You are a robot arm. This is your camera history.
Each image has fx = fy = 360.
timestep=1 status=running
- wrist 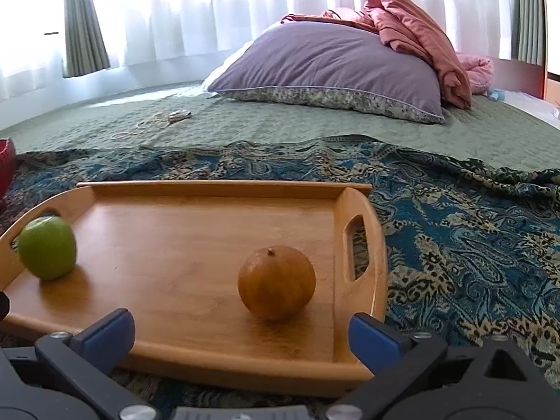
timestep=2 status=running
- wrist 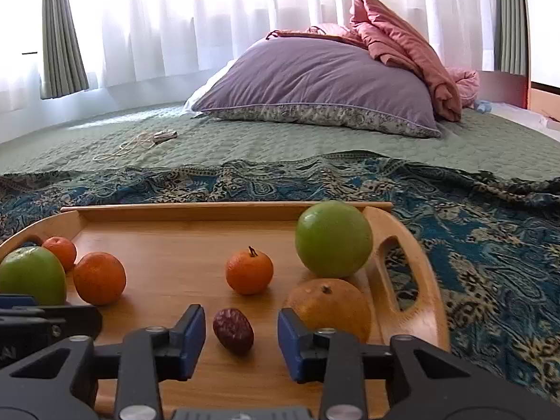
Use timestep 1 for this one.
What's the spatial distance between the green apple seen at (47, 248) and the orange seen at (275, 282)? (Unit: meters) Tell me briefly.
About 0.193m, straight-line.
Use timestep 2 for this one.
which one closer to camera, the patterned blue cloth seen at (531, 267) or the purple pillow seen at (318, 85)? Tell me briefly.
The patterned blue cloth, by the look of it.
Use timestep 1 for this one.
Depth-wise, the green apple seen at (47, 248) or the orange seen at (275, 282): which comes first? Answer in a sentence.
The orange is nearer.
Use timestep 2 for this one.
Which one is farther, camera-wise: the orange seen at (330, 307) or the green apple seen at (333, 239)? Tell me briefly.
Farther: the green apple
